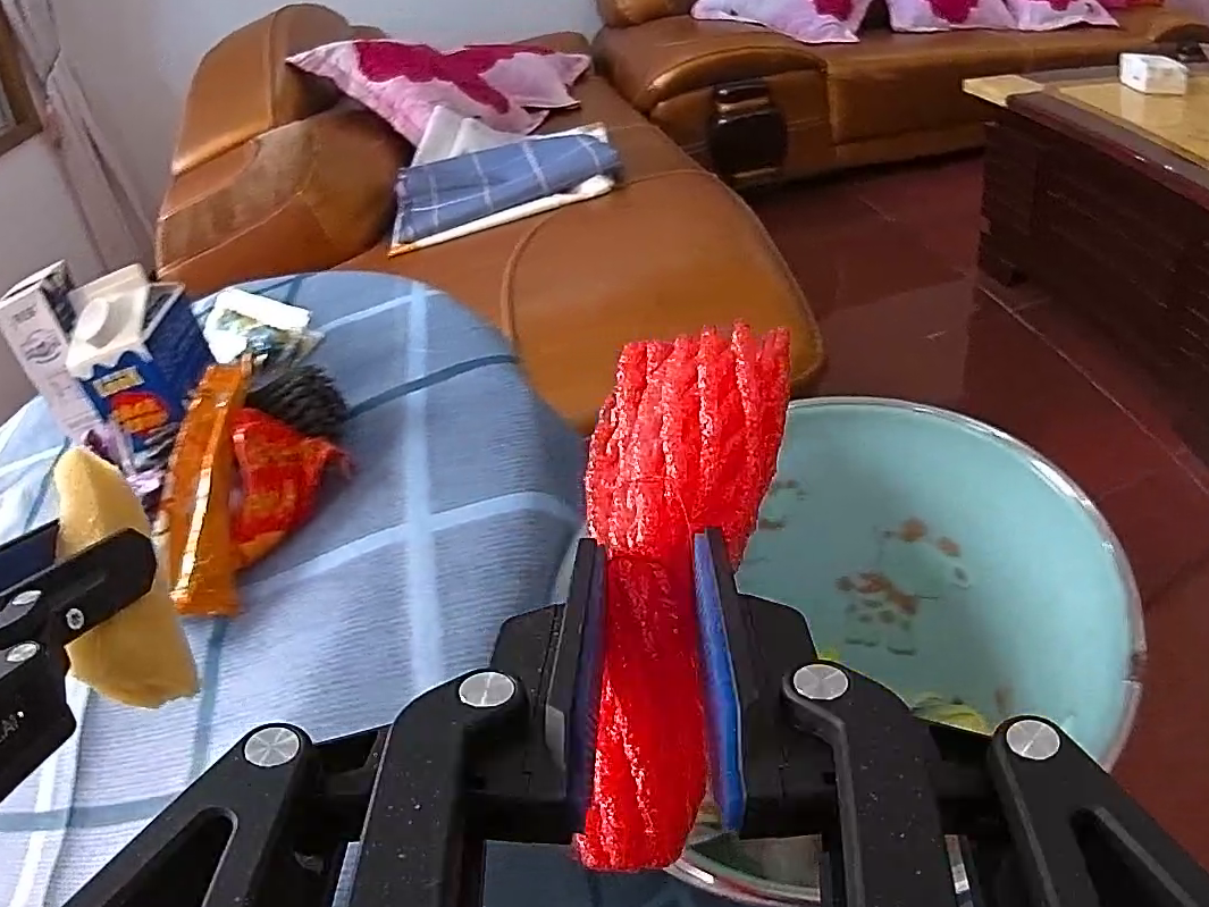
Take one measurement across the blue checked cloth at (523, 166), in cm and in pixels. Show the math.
True span ≈ 36.0 cm
Endpoints: (397, 209), (602, 140)
Span in the image = √((602 - 397)² + (209 - 140)²) = 216 px
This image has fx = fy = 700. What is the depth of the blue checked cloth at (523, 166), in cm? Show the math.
Depth = focal length × true span / span in the image = 700 × 36.0 / 216 = 116.7 cm
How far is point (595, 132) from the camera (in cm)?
135.6
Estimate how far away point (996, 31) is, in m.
1.837
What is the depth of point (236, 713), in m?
0.212
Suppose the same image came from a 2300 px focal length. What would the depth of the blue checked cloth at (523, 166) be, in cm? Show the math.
Depth = focal length × true span / span in the image = 2300 × 36.0 / 216 = 383.3 cm
